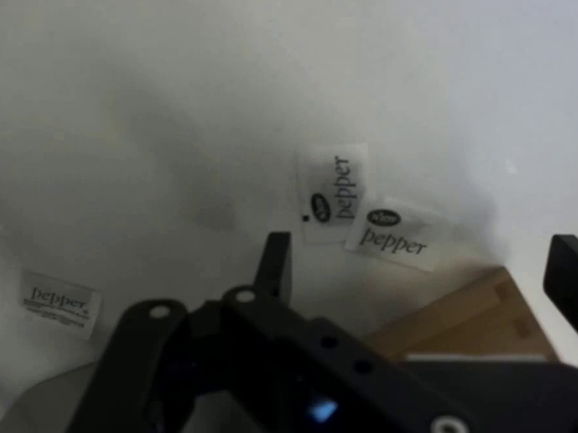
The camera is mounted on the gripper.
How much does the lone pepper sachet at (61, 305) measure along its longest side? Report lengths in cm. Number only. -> 3.3
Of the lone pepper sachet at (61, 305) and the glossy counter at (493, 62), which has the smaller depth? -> glossy counter
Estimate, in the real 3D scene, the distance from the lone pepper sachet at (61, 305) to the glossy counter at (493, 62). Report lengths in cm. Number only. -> 19.8
